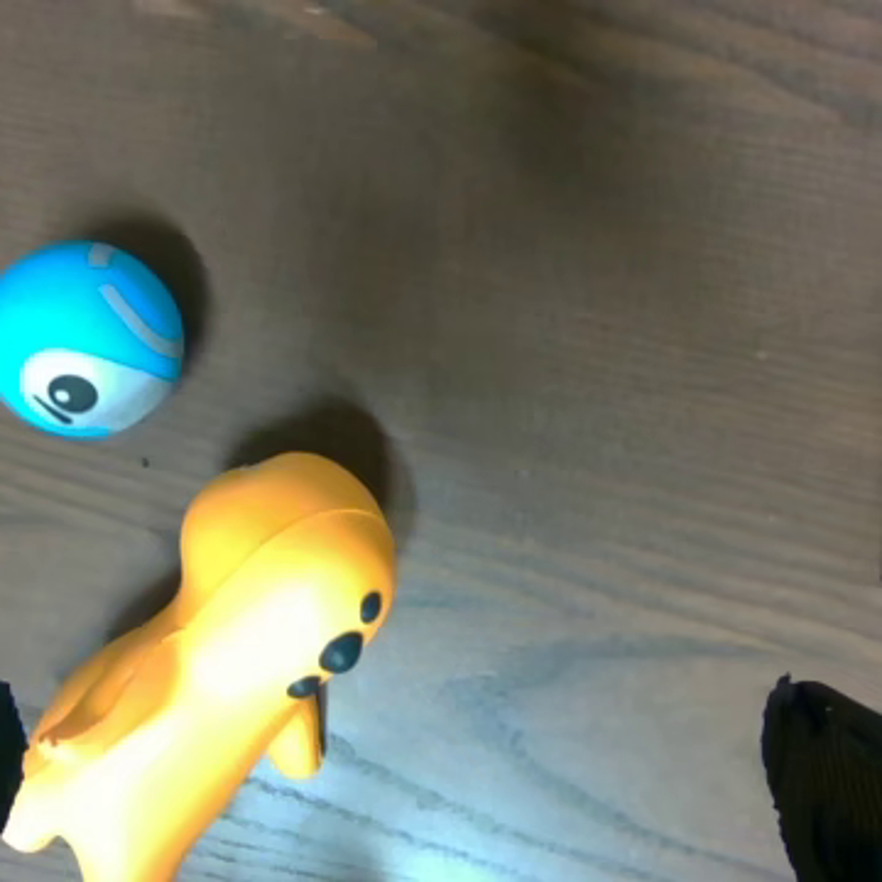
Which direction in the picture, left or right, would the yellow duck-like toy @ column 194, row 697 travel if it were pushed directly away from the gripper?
Left

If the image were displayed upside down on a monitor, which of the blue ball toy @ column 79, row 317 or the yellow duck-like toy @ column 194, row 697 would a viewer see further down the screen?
The blue ball toy

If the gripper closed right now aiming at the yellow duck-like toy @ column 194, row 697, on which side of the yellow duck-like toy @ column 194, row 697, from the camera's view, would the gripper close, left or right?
Right

